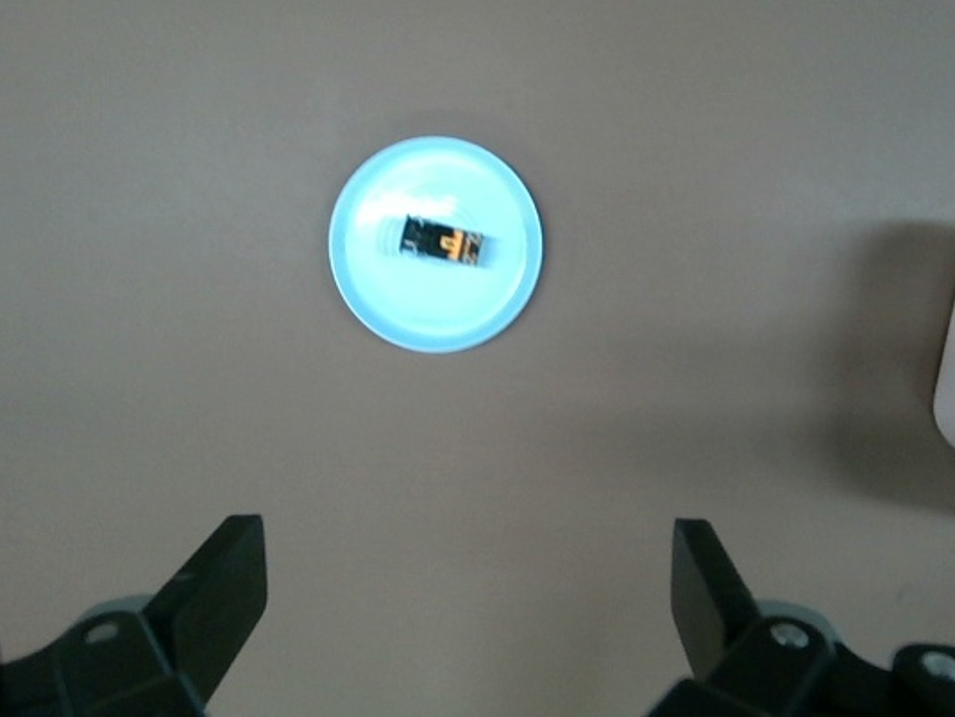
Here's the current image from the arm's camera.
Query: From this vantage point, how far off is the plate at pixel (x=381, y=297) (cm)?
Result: Looks like 62 centimeters.
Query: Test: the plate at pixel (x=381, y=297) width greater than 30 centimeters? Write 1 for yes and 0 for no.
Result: 0
